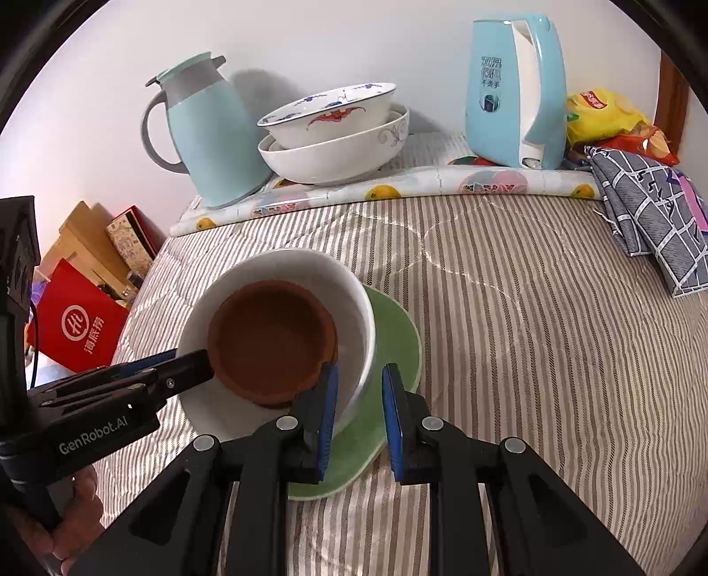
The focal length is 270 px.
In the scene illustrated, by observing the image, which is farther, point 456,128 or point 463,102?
point 456,128

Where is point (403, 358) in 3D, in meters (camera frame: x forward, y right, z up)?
(0.147, 0.024, -0.031)

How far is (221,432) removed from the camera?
123 millimetres

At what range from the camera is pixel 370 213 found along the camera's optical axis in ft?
0.912

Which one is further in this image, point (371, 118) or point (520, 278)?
point (371, 118)

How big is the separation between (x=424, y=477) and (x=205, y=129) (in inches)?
15.94

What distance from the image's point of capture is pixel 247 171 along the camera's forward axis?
0.337 metres

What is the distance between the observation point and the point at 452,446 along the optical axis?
6.6 cm

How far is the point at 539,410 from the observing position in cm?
14.4

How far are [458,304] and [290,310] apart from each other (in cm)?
12.5

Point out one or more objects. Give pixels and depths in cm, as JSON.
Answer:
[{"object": "painted bowl", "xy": [328, 115], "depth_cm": 22.2}, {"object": "blue jug", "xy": [213, 133], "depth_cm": 27.2}, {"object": "fruit mat", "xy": [398, 191], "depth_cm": 26.9}, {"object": "striped cover", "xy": [509, 319], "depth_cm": 18.4}, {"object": "big white bowl", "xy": [336, 155], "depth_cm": 24.5}, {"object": "green plate", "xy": [398, 337], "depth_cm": 15.4}]

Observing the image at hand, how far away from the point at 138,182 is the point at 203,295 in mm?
604

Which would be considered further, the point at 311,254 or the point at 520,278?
the point at 520,278

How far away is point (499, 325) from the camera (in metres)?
0.184

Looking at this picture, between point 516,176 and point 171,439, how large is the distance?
0.431 meters

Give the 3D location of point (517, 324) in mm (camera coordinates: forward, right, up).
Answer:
(181, 119, -17)

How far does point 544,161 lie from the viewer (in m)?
0.238

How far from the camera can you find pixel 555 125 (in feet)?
0.568
